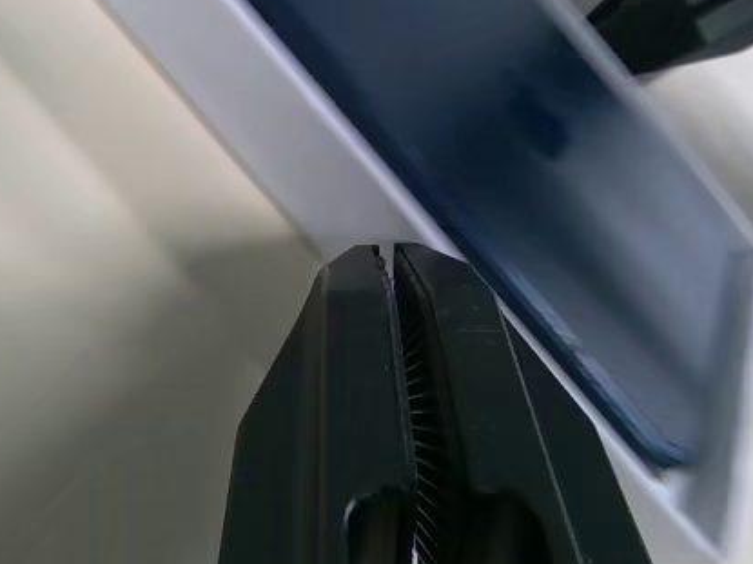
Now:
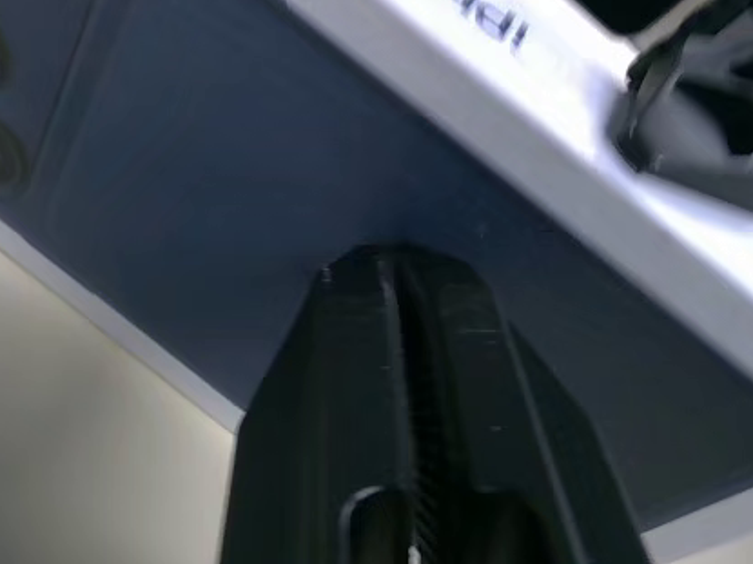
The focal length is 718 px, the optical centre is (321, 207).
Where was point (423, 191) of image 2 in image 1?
moved
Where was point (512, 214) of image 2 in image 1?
moved
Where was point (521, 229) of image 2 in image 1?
moved
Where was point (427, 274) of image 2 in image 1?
on the gripper
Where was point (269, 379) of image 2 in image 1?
on the gripper
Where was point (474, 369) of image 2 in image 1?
on the gripper
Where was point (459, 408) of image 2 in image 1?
on the gripper
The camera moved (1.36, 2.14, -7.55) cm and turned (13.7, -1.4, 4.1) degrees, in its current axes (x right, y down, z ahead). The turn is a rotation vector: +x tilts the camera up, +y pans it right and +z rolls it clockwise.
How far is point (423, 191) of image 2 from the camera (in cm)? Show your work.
In image 1: it moved, so can't triangulate
Depth by eye ≈ 9.2 cm
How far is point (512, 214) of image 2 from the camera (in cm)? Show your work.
In image 1: it moved, so can't triangulate
Depth by eye ≈ 9.0 cm
